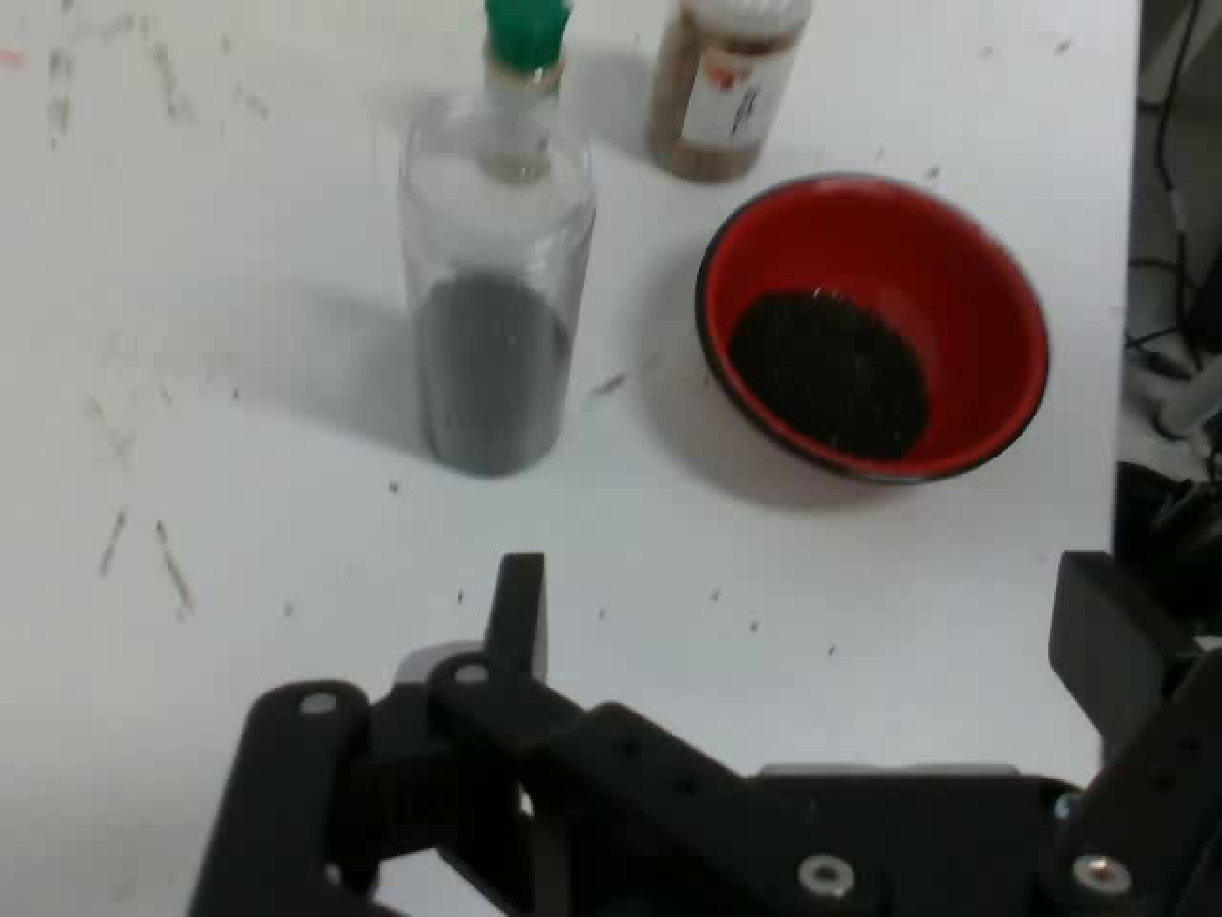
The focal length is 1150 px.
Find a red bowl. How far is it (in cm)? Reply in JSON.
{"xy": [871, 239], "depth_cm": 53.9}
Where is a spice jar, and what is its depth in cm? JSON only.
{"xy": [728, 52], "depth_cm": 50.5}
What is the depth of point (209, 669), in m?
0.45
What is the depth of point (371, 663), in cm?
46.2
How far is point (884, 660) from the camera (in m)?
0.49
